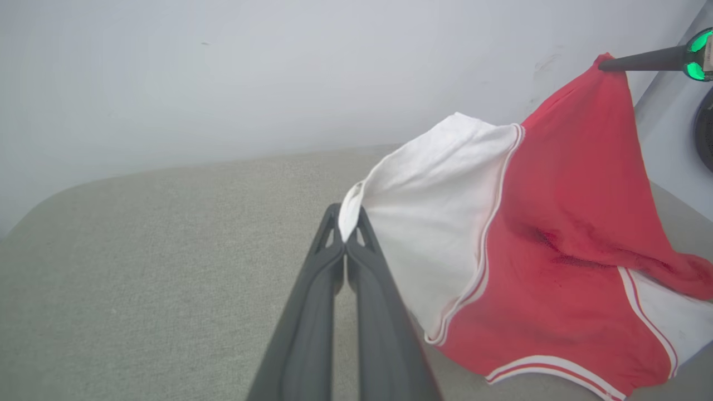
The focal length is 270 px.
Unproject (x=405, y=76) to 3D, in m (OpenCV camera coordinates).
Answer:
(0.116, -0.265, 0.626)

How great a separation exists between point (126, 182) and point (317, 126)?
37.9 centimetres

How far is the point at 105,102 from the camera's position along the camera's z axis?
49.2 cm

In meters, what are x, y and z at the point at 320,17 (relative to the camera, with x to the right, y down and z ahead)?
(-0.066, -0.328, 0.507)

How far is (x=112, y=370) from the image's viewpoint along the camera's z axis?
219 millimetres

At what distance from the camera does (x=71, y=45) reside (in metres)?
0.426

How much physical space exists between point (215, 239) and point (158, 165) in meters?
0.394

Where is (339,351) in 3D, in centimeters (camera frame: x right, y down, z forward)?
(-1.4, 14.3, 23.9)

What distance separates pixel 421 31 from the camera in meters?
0.574

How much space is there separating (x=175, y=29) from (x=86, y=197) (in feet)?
1.027

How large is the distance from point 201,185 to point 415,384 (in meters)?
0.442

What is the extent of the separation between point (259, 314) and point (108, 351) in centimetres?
13.4

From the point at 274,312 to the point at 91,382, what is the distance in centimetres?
15.9

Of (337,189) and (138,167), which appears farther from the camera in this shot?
(138,167)

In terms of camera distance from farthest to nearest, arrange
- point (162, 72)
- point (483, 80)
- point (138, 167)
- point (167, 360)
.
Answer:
point (483, 80), point (138, 167), point (162, 72), point (167, 360)

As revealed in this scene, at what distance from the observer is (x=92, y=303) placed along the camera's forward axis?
10.30 inches

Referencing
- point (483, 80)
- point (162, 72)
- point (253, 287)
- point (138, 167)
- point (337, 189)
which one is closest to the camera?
point (253, 287)

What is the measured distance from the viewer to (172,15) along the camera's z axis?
1.457 ft

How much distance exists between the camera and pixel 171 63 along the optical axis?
0.486 metres

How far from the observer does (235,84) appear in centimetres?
53.8

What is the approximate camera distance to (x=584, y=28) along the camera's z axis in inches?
26.55

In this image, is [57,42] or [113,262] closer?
[113,262]

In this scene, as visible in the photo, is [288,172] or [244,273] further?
[288,172]
